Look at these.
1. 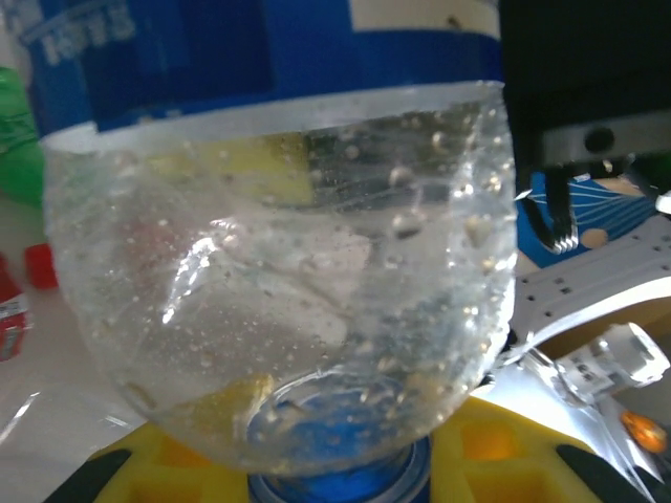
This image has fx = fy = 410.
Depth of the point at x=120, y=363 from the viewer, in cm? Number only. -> 5.8
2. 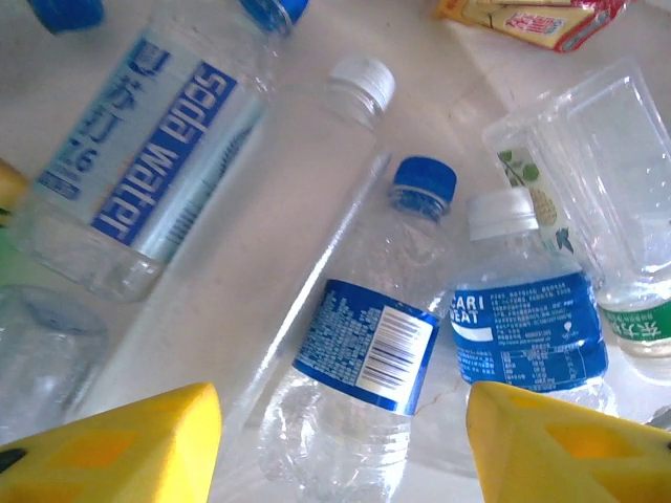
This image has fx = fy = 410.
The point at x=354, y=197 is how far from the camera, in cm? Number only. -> 16.7
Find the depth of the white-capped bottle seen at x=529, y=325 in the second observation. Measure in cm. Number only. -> 16.9
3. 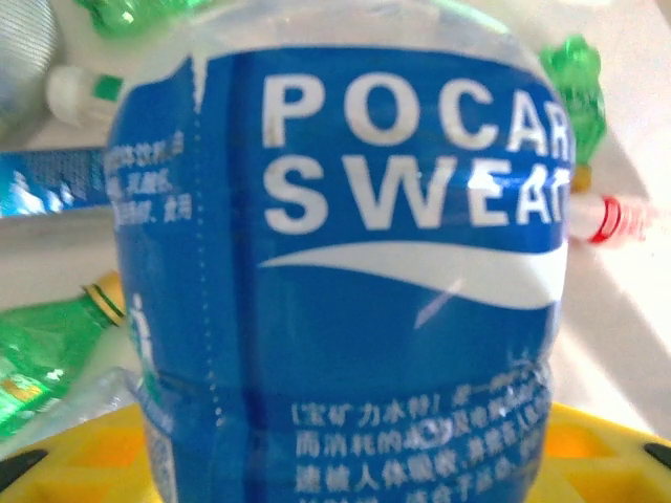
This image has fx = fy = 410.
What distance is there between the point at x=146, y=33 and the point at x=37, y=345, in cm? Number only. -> 27.1
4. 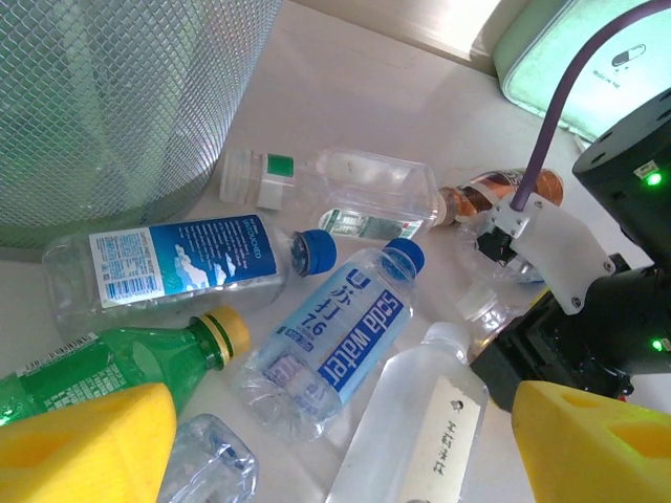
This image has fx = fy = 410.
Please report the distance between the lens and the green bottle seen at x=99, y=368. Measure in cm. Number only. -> 16.8
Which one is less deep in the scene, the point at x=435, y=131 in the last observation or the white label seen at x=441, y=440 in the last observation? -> white label seen at x=441, y=440 in the last observation
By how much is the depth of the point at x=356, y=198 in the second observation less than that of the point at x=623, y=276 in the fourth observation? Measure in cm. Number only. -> 5.6
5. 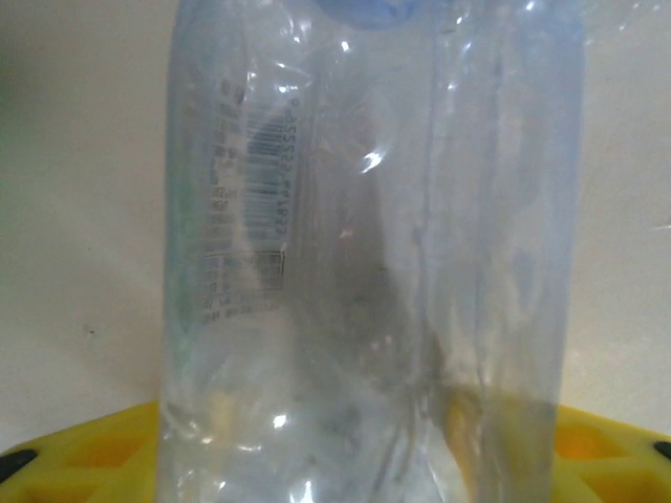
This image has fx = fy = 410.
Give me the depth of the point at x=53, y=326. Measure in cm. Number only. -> 9.3
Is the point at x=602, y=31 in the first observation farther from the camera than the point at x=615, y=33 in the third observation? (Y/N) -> N.
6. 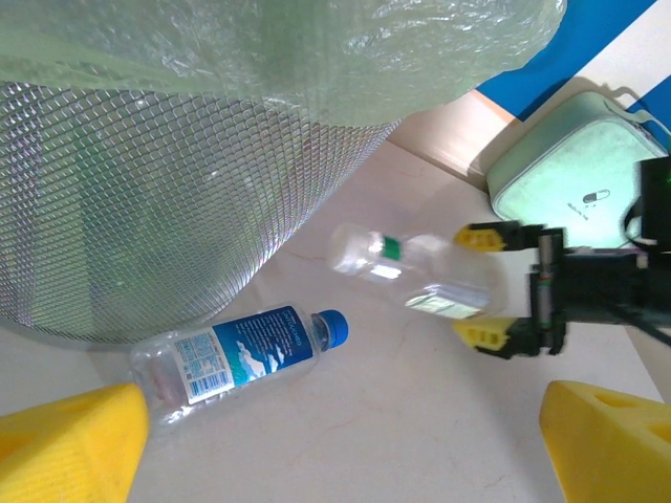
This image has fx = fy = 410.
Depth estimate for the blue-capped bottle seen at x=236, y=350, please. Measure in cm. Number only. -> 25.5
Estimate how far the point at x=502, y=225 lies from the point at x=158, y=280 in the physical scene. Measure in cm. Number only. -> 27.9
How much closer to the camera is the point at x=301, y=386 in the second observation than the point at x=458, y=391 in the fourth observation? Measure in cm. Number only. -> 6.1
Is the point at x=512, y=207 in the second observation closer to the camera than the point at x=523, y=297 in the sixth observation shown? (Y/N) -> Y.
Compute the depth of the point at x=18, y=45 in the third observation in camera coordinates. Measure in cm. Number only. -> 24.7
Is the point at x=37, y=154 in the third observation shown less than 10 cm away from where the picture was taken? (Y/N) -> N.
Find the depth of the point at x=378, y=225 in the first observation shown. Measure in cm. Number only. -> 5.2
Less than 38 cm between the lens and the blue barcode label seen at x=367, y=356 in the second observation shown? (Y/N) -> Y.
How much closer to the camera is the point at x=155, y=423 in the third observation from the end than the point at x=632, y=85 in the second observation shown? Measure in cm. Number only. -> 8.7
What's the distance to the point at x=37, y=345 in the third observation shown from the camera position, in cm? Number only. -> 21.7
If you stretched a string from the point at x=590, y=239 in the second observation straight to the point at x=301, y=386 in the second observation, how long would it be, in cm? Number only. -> 14.6
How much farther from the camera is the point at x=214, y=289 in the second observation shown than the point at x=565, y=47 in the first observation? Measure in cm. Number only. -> 7.0
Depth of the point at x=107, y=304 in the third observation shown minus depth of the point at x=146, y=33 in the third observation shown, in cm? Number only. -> -10.8
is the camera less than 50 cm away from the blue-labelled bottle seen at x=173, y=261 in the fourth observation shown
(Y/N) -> Y.
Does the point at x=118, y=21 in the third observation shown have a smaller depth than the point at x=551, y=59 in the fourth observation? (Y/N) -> Y.
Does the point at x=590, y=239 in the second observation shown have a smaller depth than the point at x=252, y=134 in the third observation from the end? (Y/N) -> Y.
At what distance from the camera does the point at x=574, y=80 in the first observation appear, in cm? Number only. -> 8.7
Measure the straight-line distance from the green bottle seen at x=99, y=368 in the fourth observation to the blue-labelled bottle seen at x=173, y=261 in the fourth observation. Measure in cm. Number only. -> 6.2
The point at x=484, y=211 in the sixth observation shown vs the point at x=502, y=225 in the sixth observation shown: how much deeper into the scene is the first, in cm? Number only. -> 34.6
